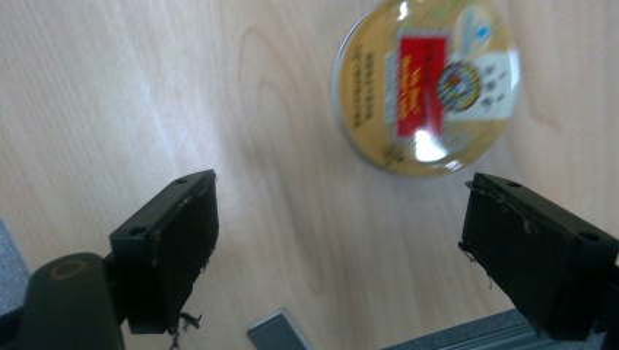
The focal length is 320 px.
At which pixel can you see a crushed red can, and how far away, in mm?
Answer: I don't see a crushed red can.
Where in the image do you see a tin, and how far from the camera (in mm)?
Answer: (x=427, y=88), 119 mm
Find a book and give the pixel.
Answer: The camera can't see the book from here.
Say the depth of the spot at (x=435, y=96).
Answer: Around 120 mm.
